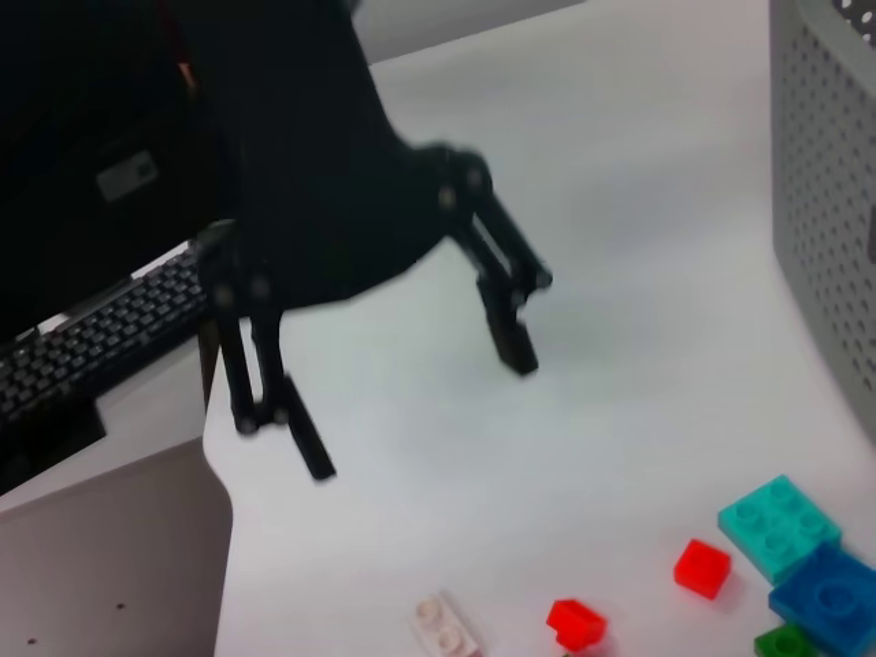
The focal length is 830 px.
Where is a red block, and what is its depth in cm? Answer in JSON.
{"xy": [704, 567], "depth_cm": 30.3}
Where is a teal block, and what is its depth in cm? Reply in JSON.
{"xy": [776, 527], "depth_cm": 30.5}
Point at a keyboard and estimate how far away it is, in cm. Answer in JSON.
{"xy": [69, 366], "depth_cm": 84.0}
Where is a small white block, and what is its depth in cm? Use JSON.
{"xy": [435, 623], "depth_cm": 32.6}
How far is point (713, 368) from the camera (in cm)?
38.0
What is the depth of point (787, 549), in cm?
29.8
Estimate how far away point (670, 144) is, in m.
0.514
